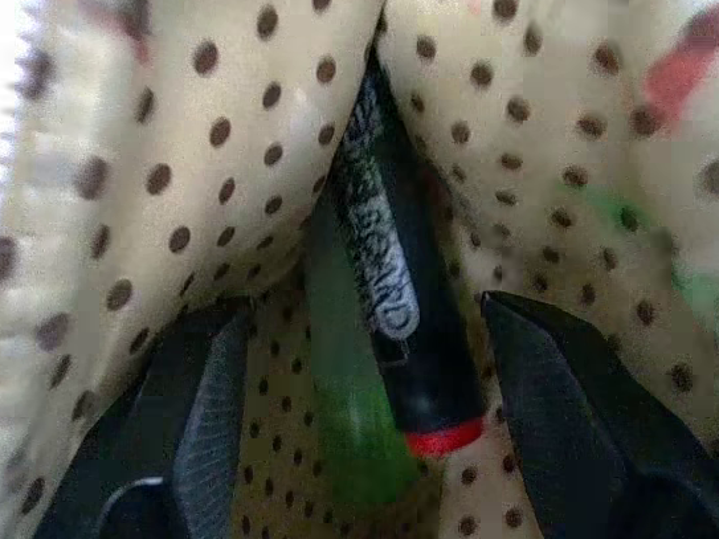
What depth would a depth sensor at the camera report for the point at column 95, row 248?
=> 6.1 cm
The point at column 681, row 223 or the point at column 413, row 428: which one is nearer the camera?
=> the point at column 681, row 223
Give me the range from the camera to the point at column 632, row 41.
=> 6.3 cm
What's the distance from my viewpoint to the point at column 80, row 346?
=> 6.5 cm
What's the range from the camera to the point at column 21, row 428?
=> 6.1 cm
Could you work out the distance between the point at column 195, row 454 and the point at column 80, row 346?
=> 2.0 cm
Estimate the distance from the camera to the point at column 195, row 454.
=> 6.4 cm
